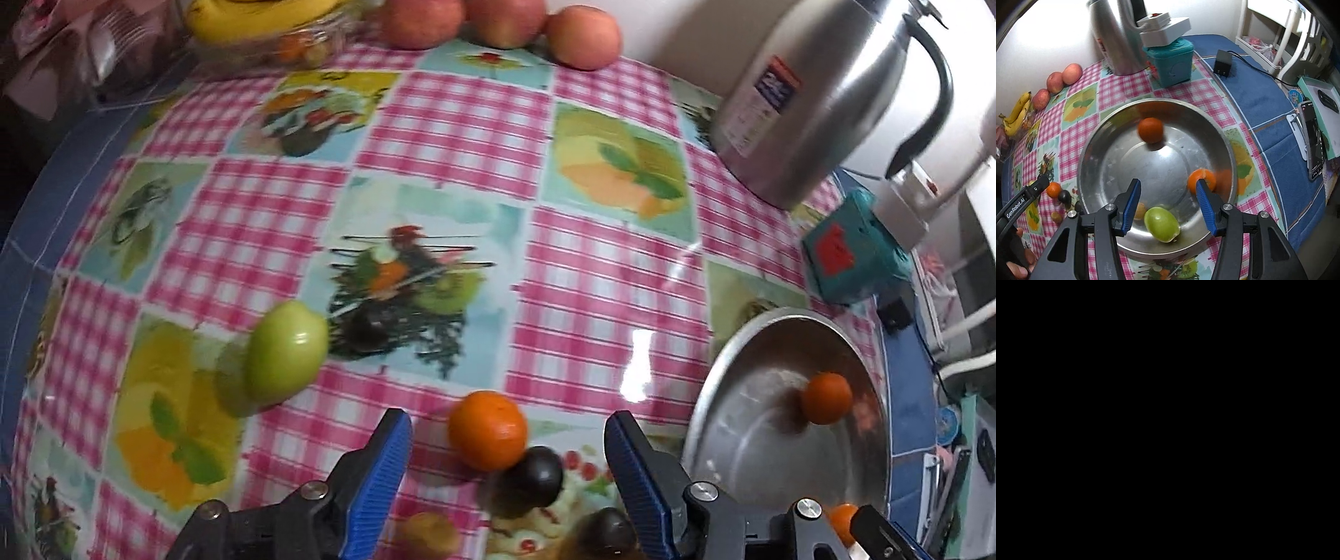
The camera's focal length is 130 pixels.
Judging by eye, the steel bowl at (1096,150) is 8 inches from the camera.
Judging by eye, the green fruit at (1162,224) is 5 inches from the camera.
Judging by eye, the rolling orange at (1150,130) is 7 inches from the camera.
Judging by eye, the spot at pixel (1170,131) is 8 inches from the camera.
